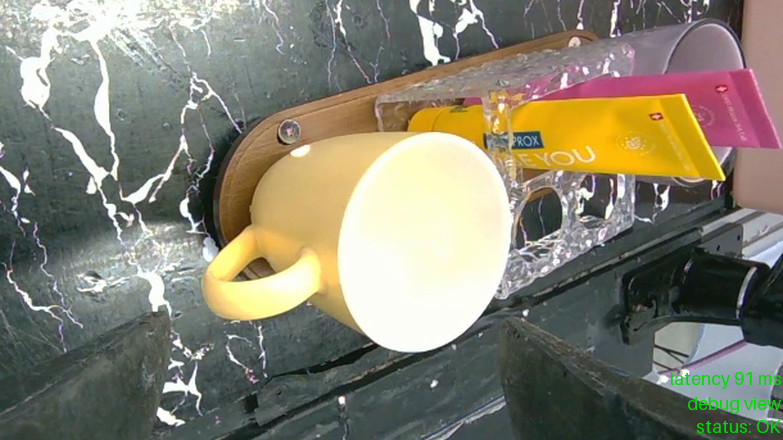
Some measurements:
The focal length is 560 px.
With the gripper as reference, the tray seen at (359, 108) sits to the right.
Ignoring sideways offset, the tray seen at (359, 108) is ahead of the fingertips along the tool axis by 164 mm.
